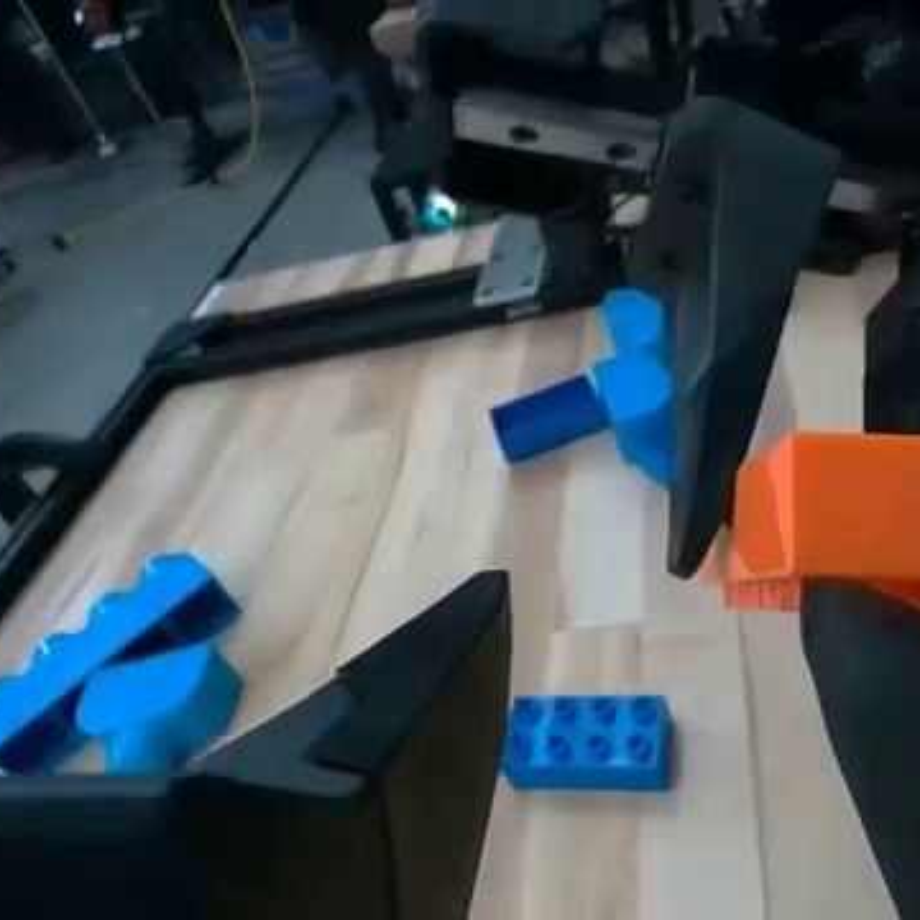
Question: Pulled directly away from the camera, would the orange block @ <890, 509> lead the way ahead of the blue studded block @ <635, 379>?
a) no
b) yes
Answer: a

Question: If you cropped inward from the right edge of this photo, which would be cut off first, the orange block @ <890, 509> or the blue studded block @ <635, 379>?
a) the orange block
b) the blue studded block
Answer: a

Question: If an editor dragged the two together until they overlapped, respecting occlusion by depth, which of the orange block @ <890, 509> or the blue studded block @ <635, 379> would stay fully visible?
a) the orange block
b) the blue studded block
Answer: a

